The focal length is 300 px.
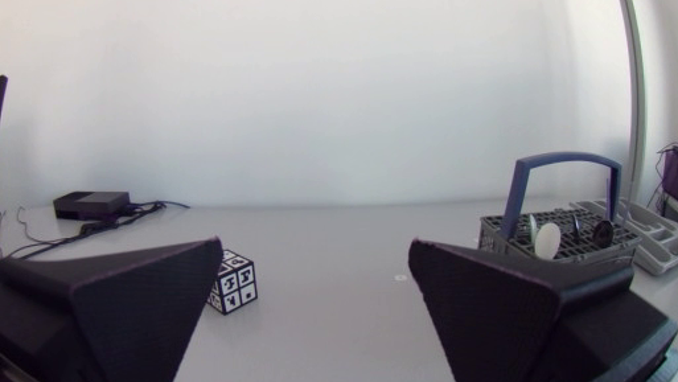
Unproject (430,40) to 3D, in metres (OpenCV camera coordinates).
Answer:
(0.263, -0.416, 0.737)

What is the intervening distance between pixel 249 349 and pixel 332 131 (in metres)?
0.597

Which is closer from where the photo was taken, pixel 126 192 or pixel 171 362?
pixel 171 362

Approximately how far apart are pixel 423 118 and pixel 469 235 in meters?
0.356

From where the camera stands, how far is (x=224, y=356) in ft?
0.910

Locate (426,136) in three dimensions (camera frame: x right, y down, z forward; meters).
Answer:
(0.246, -0.148, 0.806)

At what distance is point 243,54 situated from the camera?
2.314 feet

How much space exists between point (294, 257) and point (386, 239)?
0.193m

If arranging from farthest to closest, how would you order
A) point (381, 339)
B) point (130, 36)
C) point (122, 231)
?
point (130, 36)
point (122, 231)
point (381, 339)

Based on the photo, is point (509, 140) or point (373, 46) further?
point (509, 140)

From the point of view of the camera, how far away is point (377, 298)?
0.404m

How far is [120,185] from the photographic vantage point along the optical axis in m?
0.756

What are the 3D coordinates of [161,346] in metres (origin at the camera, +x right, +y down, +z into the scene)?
(-0.046, 0.043, 0.062)

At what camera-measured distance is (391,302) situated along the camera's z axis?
395 mm

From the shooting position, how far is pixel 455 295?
7.8cm

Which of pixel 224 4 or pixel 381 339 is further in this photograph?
pixel 224 4

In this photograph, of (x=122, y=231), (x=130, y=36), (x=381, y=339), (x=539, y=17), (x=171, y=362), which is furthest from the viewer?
(x=539, y=17)

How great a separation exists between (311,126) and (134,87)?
54.6 centimetres

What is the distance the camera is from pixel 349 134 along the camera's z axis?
0.785 m

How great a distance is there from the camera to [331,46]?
72.2 centimetres

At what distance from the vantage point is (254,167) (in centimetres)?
78.4

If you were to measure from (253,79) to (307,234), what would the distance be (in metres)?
0.426

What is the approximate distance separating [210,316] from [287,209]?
0.466m
